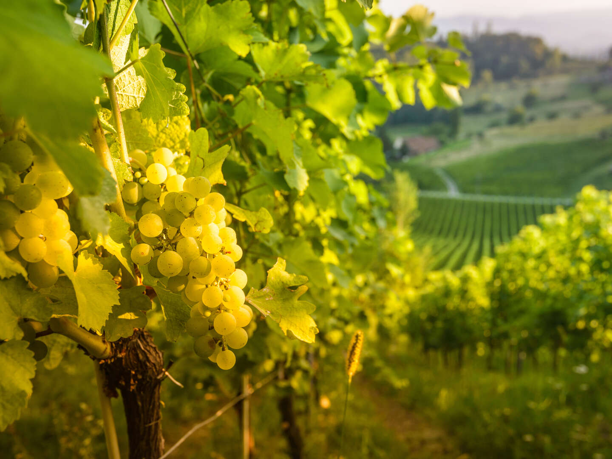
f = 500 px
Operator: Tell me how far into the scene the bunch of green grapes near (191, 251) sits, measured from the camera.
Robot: About 34.9 cm.
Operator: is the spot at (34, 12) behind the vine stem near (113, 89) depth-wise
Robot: No.
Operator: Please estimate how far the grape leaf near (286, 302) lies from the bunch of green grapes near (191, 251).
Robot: About 8.6 cm.
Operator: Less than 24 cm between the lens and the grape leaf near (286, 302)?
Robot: No.
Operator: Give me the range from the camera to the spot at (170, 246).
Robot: About 36.4 cm.
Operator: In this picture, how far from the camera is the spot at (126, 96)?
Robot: About 38.7 cm.
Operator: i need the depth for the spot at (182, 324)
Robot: About 37.8 cm.
